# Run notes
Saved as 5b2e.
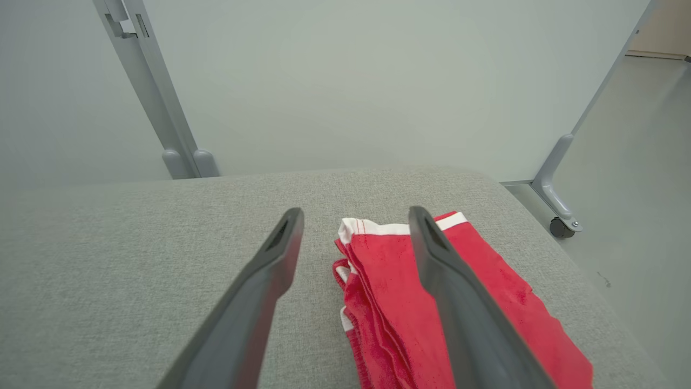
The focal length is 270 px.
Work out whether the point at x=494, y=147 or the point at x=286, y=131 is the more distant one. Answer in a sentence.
My answer is the point at x=494, y=147.
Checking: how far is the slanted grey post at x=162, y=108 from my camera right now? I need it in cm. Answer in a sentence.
It's about 53.8 centimetres away.
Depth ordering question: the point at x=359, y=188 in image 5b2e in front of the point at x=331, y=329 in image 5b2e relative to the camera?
No.
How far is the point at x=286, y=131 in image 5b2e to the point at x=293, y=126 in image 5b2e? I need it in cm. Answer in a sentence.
The distance is about 2.0 centimetres.
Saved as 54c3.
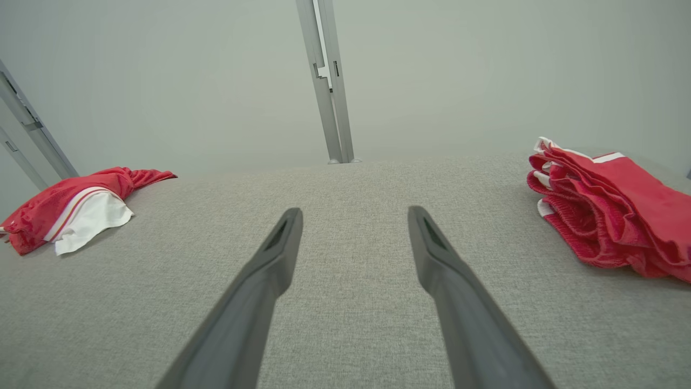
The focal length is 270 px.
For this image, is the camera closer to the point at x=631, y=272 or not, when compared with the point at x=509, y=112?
Yes.
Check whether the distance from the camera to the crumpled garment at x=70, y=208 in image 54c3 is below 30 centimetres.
No.
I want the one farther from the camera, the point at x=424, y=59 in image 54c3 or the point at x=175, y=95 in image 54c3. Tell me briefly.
The point at x=175, y=95 in image 54c3, by depth.
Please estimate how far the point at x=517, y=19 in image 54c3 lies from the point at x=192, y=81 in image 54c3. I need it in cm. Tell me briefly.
About 81.4 centimetres apart.
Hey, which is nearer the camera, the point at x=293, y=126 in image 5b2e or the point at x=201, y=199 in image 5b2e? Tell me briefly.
Going with the point at x=201, y=199 in image 5b2e.
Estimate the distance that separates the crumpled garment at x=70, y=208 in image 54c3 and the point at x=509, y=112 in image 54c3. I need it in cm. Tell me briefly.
About 89.8 centimetres, straight-line.
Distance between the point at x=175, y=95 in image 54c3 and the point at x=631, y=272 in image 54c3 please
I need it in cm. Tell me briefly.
Roughly 98.1 centimetres.
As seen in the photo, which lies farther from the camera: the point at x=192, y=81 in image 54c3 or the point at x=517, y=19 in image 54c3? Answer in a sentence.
The point at x=192, y=81 in image 54c3 sits farther back.
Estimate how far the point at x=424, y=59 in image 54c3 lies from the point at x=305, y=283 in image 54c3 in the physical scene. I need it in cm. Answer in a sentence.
My estimate is 58.9 centimetres.
